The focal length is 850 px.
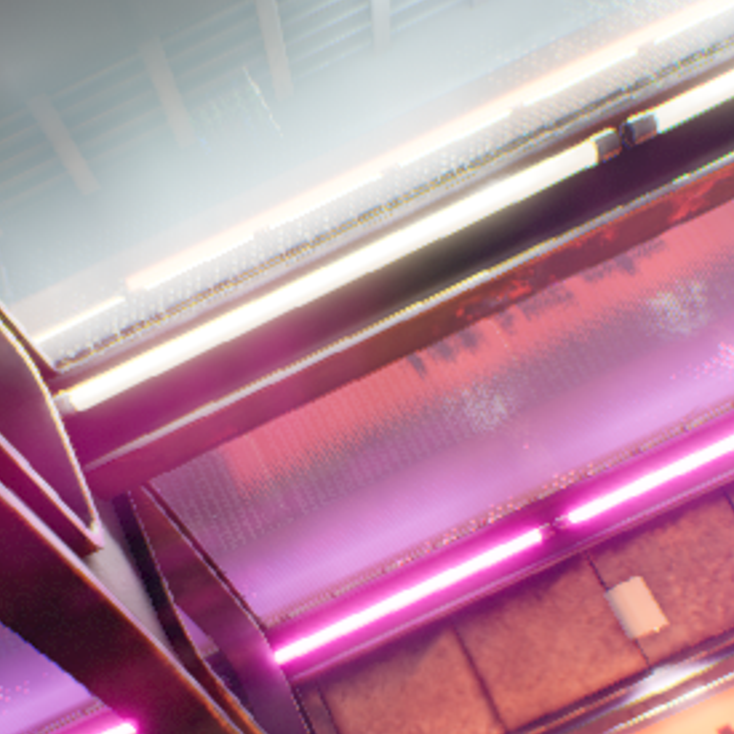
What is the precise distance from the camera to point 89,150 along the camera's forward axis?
46.9 ft

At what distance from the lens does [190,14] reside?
36.9 ft

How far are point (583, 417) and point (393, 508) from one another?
1.77m

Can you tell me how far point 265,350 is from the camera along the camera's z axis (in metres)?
3.38

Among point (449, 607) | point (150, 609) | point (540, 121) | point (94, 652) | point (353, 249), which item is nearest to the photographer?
point (94, 652)

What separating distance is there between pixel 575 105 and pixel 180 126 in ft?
23.5

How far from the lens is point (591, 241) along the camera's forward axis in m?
3.41

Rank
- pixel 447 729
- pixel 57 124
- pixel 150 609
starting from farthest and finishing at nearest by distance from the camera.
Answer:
pixel 57 124, pixel 447 729, pixel 150 609

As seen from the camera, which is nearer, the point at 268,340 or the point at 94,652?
the point at 94,652

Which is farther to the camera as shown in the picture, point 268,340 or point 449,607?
point 449,607

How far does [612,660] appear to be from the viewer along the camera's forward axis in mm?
6499

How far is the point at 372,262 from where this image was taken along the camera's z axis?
320 cm

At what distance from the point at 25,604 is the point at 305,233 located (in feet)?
46.1

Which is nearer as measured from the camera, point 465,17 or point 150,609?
point 150,609

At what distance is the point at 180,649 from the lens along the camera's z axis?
128 inches

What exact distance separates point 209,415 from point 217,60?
1195 centimetres

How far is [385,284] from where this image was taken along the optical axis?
347 centimetres

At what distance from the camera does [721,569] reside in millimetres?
6748

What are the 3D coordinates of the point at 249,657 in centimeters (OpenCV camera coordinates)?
(-81, 200, 554)

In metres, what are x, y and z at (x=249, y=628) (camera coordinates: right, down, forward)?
(-0.78, 1.74, 5.40)

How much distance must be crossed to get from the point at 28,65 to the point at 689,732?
9979mm

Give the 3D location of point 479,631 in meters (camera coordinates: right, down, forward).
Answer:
(0.89, 2.13, 6.65)

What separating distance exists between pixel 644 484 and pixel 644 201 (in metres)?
3.13
